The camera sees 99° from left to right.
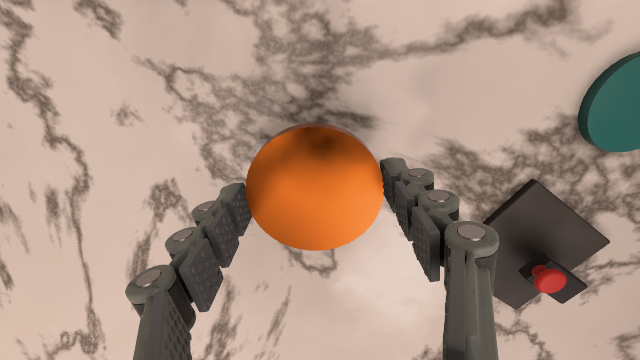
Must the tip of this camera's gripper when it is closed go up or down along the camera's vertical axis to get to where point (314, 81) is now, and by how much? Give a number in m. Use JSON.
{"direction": "up", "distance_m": 0.078}

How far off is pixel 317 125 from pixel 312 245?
0.249 ft

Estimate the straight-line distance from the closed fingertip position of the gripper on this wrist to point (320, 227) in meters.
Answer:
0.027

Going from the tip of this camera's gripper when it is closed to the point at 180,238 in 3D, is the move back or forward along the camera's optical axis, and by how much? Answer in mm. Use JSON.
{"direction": "back", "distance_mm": 38}

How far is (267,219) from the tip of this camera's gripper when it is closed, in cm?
3.5

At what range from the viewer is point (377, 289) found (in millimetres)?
266

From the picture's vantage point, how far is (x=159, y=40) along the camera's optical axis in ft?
0.579

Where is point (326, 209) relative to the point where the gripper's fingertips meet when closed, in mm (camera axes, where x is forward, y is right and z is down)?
(14, 7, 7)

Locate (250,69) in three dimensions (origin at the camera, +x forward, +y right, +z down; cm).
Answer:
(18.4, -4.7, -7.4)

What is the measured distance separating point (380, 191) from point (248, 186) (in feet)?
0.249

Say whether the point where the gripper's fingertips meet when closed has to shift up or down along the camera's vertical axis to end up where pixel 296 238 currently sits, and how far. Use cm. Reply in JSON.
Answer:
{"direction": "down", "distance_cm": 2.6}

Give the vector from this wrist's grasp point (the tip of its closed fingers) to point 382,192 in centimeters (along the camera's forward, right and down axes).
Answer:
(0.9, 4.0, -0.3)

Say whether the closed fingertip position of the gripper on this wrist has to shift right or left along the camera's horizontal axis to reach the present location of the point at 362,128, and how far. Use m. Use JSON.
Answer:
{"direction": "right", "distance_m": 0.035}

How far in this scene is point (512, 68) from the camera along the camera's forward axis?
0.602 feet

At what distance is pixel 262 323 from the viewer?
0.936 ft

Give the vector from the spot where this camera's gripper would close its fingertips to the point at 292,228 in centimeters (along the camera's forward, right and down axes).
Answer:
(1.9, -1.3, 1.9)

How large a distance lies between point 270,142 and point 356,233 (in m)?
0.076

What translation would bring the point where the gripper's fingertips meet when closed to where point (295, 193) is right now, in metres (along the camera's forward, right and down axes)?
(0.009, -0.011, -0.003)

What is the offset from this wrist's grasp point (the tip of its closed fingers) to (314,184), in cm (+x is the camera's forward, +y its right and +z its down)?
(0.7, 0.0, -0.8)

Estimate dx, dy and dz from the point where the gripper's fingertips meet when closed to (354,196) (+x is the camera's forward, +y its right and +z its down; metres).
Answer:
(0.010, 0.024, -0.001)
